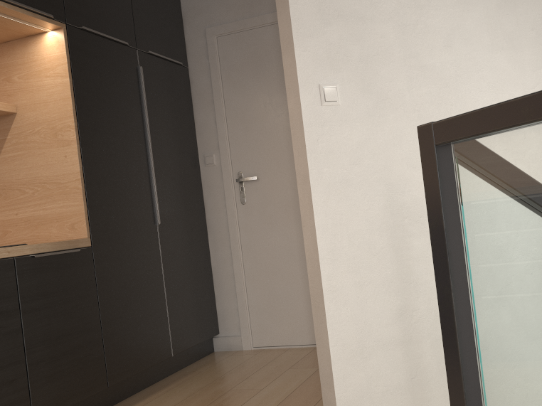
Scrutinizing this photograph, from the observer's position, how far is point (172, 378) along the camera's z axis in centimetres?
360

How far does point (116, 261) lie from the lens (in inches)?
129

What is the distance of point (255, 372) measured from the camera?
11.5 feet

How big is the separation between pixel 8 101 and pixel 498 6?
7.84 ft

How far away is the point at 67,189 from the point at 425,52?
5.92ft

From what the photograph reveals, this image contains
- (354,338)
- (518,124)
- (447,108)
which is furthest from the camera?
(447,108)

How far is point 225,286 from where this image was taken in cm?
419

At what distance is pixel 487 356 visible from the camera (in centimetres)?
125

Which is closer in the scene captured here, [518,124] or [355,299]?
[518,124]

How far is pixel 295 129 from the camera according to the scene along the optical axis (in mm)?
2341

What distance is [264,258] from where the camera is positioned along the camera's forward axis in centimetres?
408

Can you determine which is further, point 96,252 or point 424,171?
point 96,252

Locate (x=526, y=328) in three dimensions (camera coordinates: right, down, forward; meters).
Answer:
(0.47, 0.23, 1.14)

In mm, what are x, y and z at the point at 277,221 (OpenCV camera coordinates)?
(40, 119, 4041)

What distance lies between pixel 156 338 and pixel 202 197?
1.06 m

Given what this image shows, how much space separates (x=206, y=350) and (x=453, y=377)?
9.76ft

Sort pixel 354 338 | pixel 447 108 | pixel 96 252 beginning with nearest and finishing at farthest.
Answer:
pixel 354 338, pixel 447 108, pixel 96 252

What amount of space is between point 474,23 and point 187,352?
2.51m

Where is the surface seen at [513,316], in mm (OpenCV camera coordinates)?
(459, 214, 1168)

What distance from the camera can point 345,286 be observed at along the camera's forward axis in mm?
2301

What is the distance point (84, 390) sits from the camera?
9.64ft

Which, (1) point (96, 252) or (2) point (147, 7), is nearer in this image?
(1) point (96, 252)

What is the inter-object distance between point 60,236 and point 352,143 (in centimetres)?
160
